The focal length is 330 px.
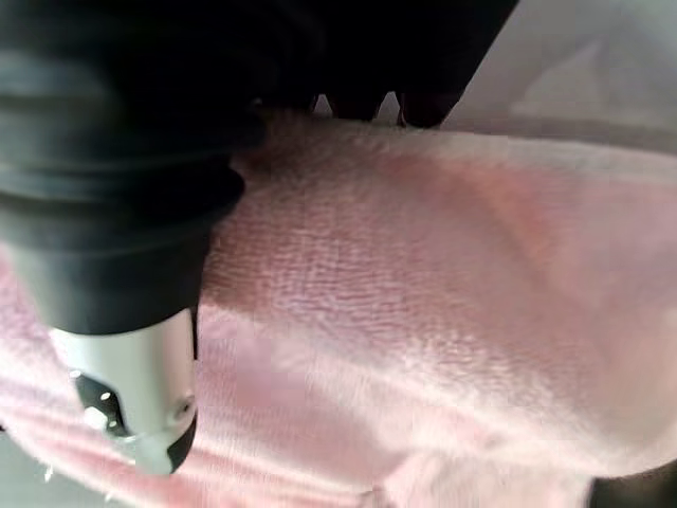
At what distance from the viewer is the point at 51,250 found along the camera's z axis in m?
0.065

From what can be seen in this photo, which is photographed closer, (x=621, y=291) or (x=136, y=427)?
(x=136, y=427)

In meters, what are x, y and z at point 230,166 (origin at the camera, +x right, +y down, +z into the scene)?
(-0.023, -0.026, 0.084)

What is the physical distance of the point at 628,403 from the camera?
0.115 metres

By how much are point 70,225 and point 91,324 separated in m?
0.023

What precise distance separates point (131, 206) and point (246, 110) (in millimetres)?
34

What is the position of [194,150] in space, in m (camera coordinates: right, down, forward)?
(-0.026, -0.024, 0.068)

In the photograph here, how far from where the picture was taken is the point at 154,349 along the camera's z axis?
0.269 ft

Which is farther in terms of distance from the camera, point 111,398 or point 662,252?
point 662,252

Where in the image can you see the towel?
[423, 275]

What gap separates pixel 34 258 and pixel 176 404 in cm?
5.0

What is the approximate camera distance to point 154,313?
7.7 centimetres

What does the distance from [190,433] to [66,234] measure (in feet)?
0.220

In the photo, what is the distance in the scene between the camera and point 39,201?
6.2cm

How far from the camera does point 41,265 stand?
67mm

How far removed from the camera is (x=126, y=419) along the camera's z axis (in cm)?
8.7

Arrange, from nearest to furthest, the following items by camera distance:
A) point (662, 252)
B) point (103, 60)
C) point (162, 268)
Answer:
point (103, 60) < point (162, 268) < point (662, 252)

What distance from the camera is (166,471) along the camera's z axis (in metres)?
0.102
